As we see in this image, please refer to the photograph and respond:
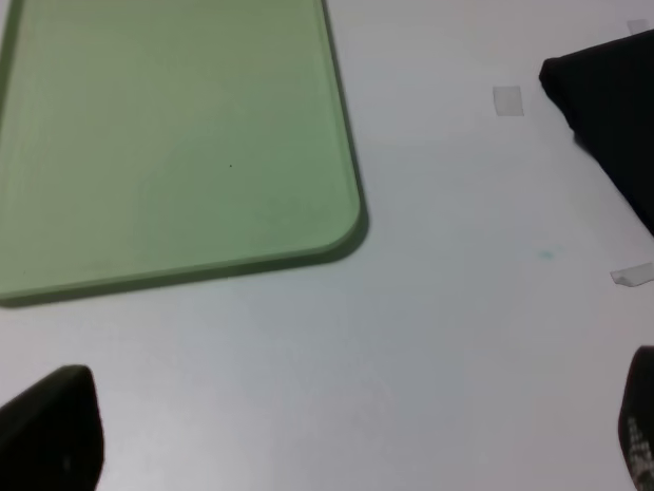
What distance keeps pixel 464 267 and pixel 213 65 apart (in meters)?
0.260

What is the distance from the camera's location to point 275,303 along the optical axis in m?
0.404

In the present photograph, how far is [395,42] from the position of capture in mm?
519

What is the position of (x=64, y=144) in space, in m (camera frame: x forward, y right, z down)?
(0.478, -0.194, -0.075)

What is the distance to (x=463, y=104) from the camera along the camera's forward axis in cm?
48.0

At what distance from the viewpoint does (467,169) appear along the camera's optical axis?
448mm

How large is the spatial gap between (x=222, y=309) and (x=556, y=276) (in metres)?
0.210

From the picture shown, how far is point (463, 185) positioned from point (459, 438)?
172 millimetres

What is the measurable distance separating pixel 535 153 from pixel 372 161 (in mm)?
114

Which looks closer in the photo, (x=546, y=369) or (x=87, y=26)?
(x=546, y=369)

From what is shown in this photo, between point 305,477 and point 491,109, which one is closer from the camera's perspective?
point 305,477

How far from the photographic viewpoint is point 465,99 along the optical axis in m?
0.482

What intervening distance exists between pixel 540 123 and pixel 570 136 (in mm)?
23

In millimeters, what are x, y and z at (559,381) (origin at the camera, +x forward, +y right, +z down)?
(366, 132, 77)

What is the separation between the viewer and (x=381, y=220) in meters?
0.431

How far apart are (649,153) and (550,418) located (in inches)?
7.51

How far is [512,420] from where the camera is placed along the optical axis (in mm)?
357

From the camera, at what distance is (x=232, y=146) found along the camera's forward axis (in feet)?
1.540

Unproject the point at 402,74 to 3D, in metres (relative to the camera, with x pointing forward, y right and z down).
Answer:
(0.500, 0.059, -0.133)

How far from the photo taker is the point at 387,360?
37.9 cm

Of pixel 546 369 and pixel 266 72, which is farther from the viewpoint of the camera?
pixel 266 72
